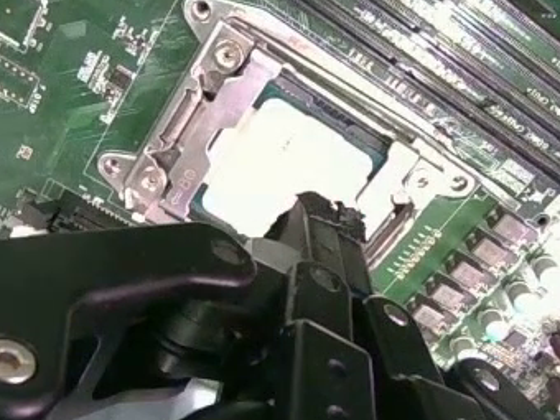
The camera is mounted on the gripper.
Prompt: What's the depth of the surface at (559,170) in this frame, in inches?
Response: 8.0 inches.

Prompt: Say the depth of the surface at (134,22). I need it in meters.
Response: 0.189 meters.

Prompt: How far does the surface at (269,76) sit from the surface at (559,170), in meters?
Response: 0.093 meters.

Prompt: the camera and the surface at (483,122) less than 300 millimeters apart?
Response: Yes.

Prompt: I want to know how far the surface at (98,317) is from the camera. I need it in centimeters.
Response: 8.7 centimeters.

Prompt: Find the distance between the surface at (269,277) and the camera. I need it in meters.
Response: 0.119 meters.

